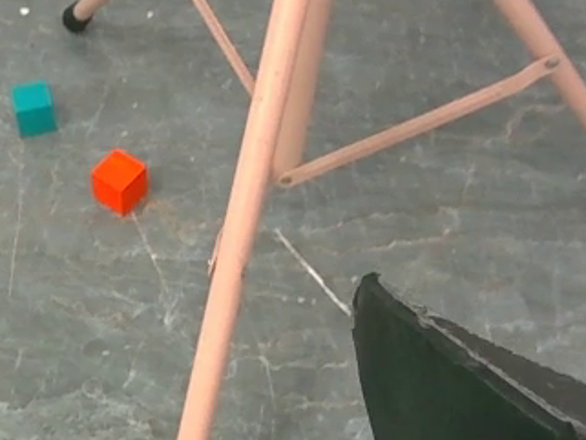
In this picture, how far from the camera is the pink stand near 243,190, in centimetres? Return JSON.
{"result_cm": 30.8}

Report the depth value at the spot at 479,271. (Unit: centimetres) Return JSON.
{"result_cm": 48.7}

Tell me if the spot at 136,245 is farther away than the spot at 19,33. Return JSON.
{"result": false}

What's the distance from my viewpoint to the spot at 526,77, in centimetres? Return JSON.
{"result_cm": 41.6}

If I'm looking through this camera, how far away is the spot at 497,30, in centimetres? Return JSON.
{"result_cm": 62.0}

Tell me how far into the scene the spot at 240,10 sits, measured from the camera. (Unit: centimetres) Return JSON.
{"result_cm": 60.5}

